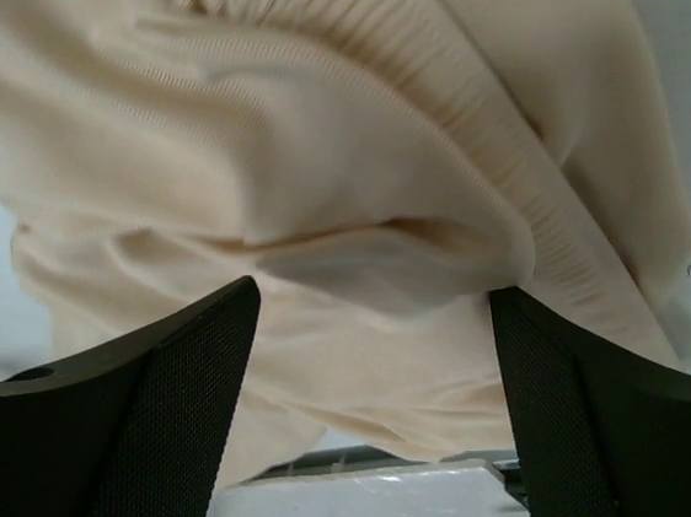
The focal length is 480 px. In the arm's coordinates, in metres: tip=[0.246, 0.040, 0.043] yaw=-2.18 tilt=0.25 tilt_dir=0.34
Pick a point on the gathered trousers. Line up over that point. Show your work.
Gathered trousers: at (368, 163)
Spot straight below the gripper: (373, 286)
Offset right in the picture ≈ -0.002 m
Offset up in the picture ≈ 0.040 m
Picture right, in the arm's axes = (cos(yaw), sin(yaw)) = (cos(-2.18), sin(-2.18)) = (-0.572, -0.820)
Picture up, in the arm's axes = (-sin(yaw), cos(yaw)) = (0.820, -0.572)
Move = offset right * picture right + offset up * picture up = -0.002 * (-0.572, -0.820) + 0.040 * (0.820, -0.572) = (0.034, -0.021) m
New position = tip + move = (0.246, 0.040) + (0.034, -0.021) = (0.280, 0.019) m
Distance to move = sqrt(0.034^2 + (-0.021)^2) = 0.040 m
Lined up before the move (within 0.02 m)? 0.040 >= 0.02, so no
